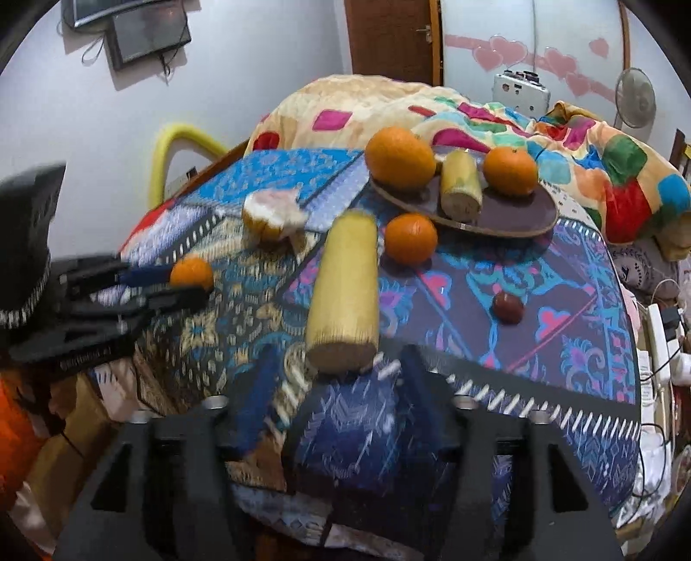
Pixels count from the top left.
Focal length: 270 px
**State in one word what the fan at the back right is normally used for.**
Cooling

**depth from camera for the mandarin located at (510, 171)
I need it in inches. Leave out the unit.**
8

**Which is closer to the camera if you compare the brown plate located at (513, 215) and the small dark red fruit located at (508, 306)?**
small dark red fruit

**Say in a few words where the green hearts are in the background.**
The hearts are pink, not green.

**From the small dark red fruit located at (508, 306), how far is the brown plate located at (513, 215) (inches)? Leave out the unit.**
5

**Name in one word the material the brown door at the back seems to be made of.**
Wood

